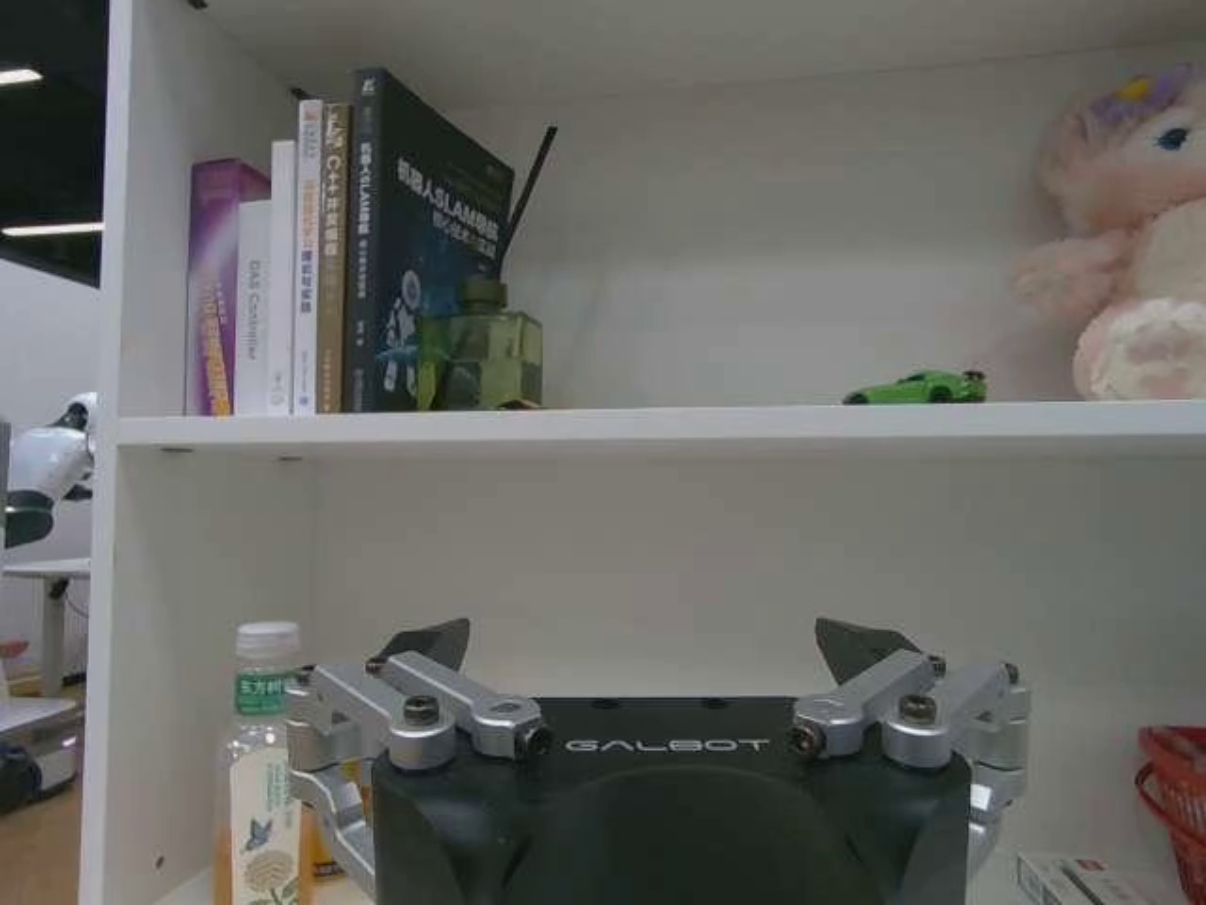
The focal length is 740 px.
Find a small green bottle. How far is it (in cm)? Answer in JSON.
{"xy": [479, 353], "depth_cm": 57.0}
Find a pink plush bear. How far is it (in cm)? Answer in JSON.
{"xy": [1124, 159], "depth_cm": 52.6}
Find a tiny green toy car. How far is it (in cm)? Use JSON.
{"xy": [928, 385], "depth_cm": 43.0}
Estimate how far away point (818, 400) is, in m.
0.641
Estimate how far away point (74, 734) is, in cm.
259.2
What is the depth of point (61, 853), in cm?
209.3
